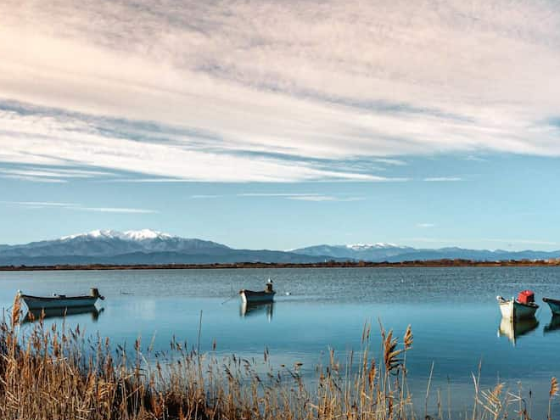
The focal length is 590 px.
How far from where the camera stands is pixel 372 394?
754 cm

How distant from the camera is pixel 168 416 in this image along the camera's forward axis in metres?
9.37

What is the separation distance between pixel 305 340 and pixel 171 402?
1899 cm

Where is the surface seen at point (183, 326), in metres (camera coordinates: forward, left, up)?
(35.21, 5.69, -6.91)

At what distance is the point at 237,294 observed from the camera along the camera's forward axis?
2694 inches

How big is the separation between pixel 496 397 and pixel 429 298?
4958cm

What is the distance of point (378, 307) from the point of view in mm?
46101

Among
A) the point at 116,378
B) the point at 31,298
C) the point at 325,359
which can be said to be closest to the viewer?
the point at 116,378

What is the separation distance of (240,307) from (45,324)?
50.1 feet

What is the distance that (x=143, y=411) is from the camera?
25.2 ft

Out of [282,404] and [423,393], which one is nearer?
[282,404]

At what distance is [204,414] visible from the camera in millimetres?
9848

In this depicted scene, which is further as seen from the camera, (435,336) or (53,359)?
(435,336)

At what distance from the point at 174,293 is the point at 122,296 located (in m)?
6.32

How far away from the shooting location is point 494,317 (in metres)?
39.1

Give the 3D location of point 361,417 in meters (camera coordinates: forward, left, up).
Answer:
(7.83, -1.07, -2.75)

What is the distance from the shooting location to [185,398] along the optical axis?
34.9 ft

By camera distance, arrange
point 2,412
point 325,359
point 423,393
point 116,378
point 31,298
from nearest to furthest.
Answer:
point 2,412 < point 116,378 < point 423,393 < point 325,359 < point 31,298

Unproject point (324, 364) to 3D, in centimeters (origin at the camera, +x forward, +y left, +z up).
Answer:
(2060, -155, -538)

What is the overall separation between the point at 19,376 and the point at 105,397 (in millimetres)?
1670

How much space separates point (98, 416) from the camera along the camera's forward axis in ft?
25.6

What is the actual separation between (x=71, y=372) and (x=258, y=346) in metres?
18.7

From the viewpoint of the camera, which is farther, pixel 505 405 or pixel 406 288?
pixel 406 288
